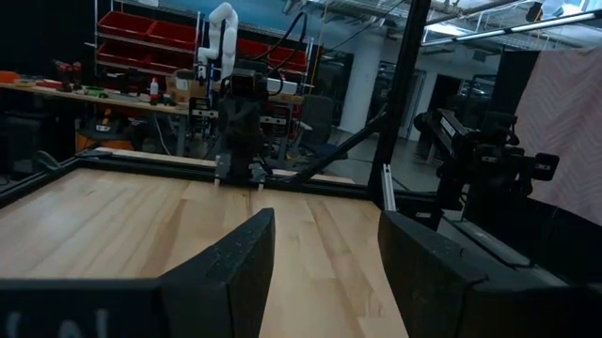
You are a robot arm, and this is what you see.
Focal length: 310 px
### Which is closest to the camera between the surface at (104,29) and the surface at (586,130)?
The surface at (586,130).

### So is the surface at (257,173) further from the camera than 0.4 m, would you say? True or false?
True.

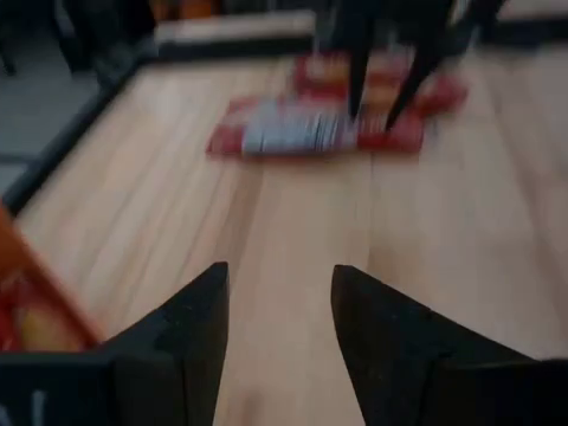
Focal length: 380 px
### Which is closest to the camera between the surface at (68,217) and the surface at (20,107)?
The surface at (68,217).

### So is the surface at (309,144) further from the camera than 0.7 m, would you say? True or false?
False.

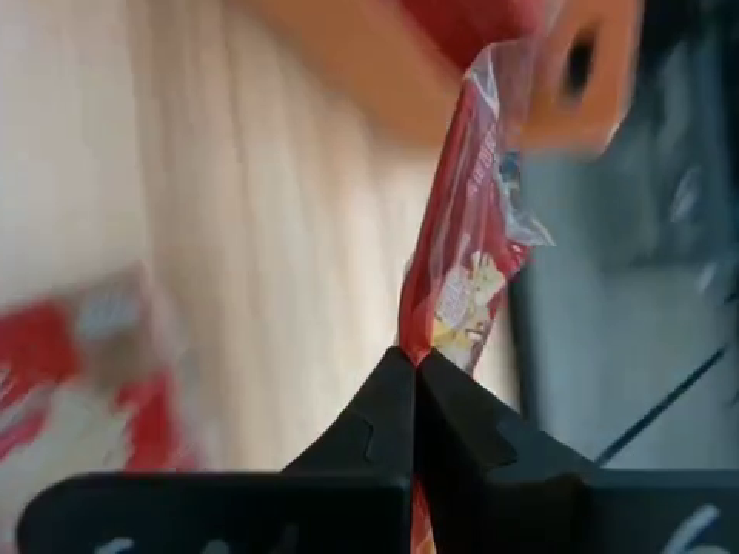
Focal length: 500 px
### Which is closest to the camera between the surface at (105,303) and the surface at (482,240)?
The surface at (482,240).

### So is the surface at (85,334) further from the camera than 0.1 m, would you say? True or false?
True.

